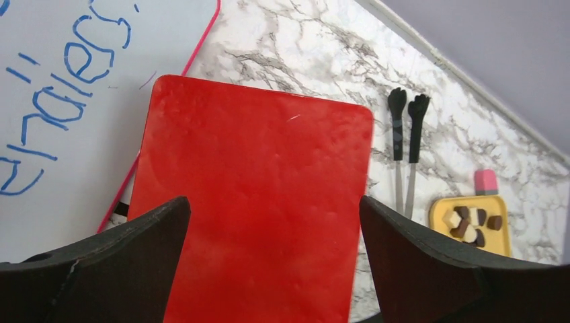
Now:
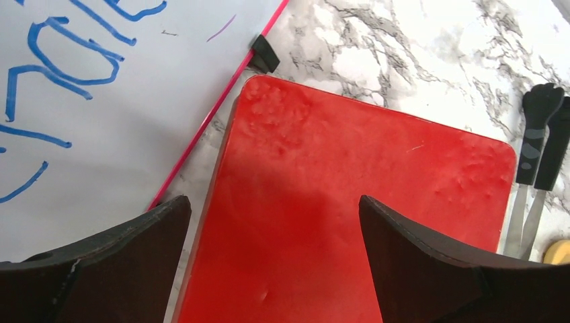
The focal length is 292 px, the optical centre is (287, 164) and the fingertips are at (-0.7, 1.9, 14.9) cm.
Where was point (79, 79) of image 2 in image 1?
[60, 119]
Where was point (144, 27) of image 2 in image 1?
[96, 86]
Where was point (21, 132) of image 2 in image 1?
[28, 151]
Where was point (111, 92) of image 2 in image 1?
[79, 125]
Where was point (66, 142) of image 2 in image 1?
[54, 157]
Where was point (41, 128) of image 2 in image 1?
[40, 149]
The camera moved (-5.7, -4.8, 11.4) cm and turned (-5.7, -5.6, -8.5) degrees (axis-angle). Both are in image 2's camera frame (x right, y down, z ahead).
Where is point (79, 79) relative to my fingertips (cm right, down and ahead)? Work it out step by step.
Match in image 1: (60, 119)
Lens distortion: small
With the camera's turn undone = (60, 119) rotated by (5.7, 5.6, 8.5) degrees = (108, 63)
Shift in x = 108 - 79 = 29 px
Pixels from centre = 108 - 287 = -179 px
Depth = (focal length * move right - pixels from centre * move ahead) / shift = (292 * (-5.7) - (-179) * 11.4) / 29 = (-1664.4 - (-2040.6)) / 29 = 376.2 / 29 = 13.0 cm
Right of the camera ≈ -9.4 cm
Down from the camera ≈ -3.9 cm
Offset = (right, down, depth) - fingertips = (-9.4, -3.9, 13.0) - (-0.7, 1.9, 14.9) = (-8.7, -5.8, -1.9) cm
Is that point where the fingertips would close? no
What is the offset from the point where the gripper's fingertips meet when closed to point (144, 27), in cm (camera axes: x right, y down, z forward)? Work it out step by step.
Match in image 1: (96, 86)
Lens distortion: small
With the camera's turn undone = (96, 86) rotated by (5.7, 5.6, 8.5) degrees = (144, 34)
Shift in y = 34 - 27 = 7 px, too small to triangulate
Depth by eye ≈ 15.4 cm
Right of the camera ≈ -7.7 cm
Down from the camera ≈ -7.4 cm
Offset = (right, down, depth) - fingertips = (-7.7, -7.4, 15.4) - (-0.7, 1.9, 14.9) = (-7.0, -9.3, 0.5) cm
Is that point where the fingertips would close? no
